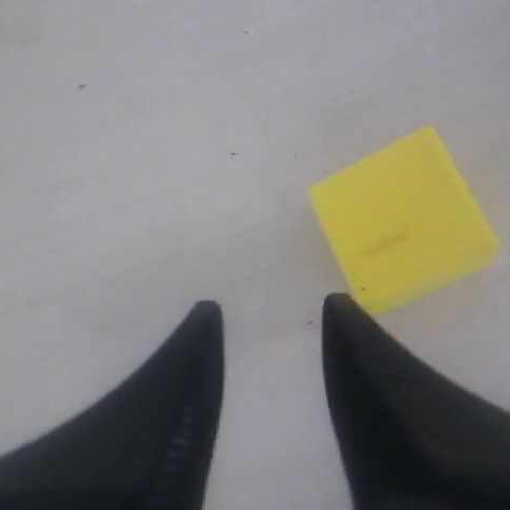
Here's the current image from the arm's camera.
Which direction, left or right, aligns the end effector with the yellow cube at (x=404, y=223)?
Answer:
right
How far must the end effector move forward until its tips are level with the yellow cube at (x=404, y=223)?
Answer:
approx. 0.107 meters
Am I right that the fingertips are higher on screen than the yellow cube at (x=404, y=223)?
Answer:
no
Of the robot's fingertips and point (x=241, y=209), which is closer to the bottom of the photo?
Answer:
the robot's fingertips
